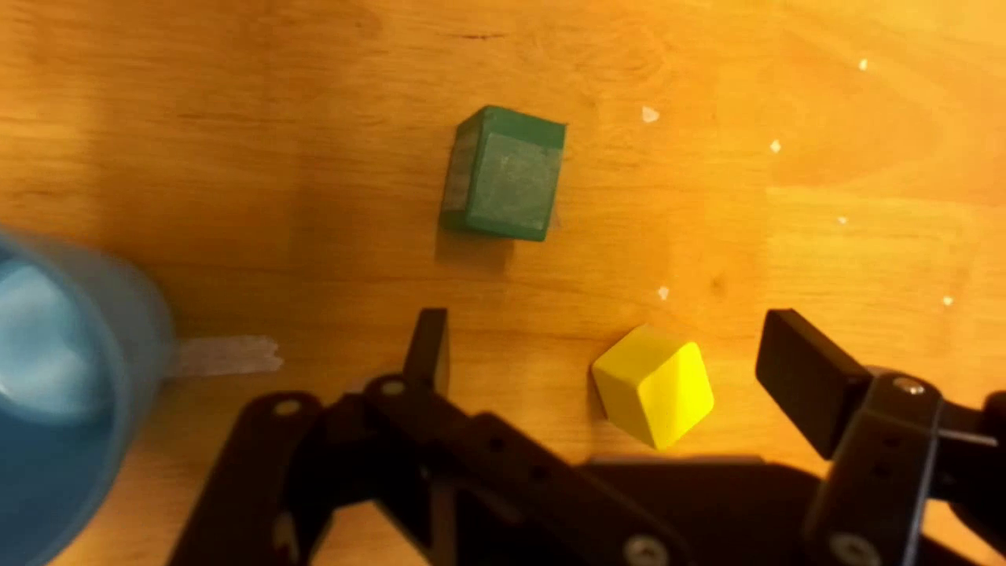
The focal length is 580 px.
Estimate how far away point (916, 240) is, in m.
0.289
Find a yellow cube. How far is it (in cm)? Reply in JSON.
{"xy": [657, 385], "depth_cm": 21.8}
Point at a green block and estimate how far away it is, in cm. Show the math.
Location: (515, 178)
Edges: (492, 234), (514, 111)
Span in the image = √((514 - 492)² + (234 - 111)²) = 125 px
Actual span ≈ 4.0 cm
Depth = focal length · actual span / span in the image = 580 · 4.0 / 125 = 18.6 cm
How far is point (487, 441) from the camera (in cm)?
9.3
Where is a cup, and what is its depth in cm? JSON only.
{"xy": [141, 314], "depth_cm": 16.9}
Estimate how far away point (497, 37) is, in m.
0.224
